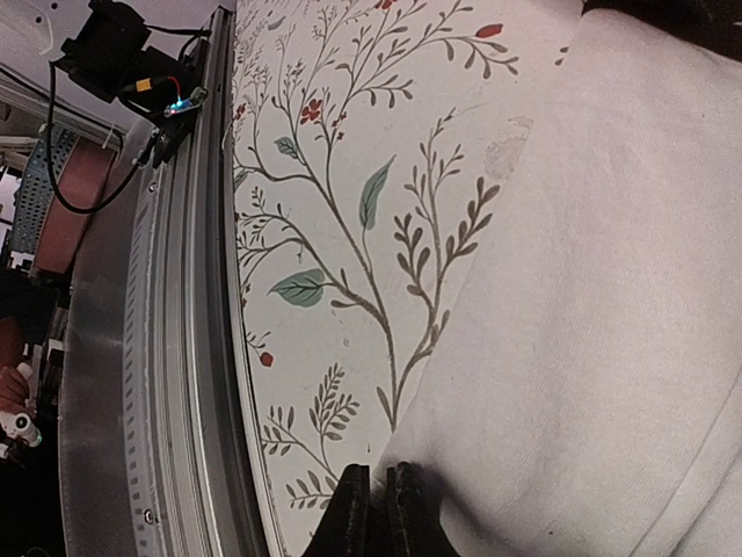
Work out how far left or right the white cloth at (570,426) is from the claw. 1.8 inches right, roughly.
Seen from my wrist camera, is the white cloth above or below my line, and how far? Target offset 0.8 inches up.
